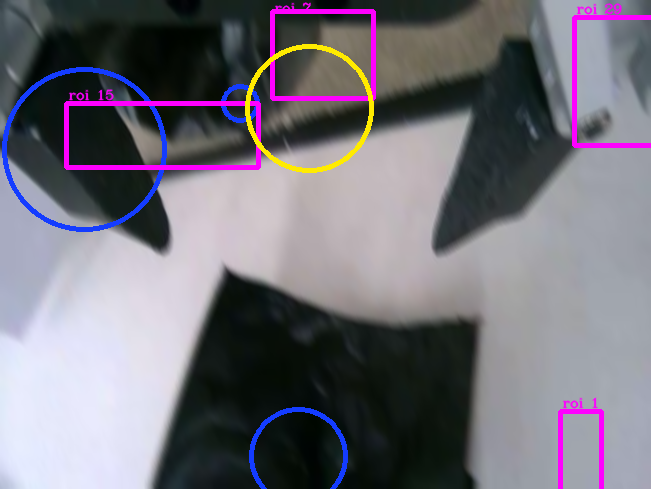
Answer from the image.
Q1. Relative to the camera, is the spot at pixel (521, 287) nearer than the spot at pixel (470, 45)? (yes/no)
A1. Yes.

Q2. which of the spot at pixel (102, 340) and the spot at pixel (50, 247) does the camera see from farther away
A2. The spot at pixel (50, 247).

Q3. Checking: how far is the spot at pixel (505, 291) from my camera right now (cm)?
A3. About 34.7 cm.

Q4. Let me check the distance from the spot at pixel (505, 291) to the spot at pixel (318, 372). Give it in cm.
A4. About 21.8 cm.

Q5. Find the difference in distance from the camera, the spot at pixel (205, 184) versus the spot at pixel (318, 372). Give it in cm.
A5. About 36.8 cm.

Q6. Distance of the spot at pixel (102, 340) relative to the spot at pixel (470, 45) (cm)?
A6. About 82.0 cm.

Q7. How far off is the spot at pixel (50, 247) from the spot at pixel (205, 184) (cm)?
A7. About 51.1 cm.

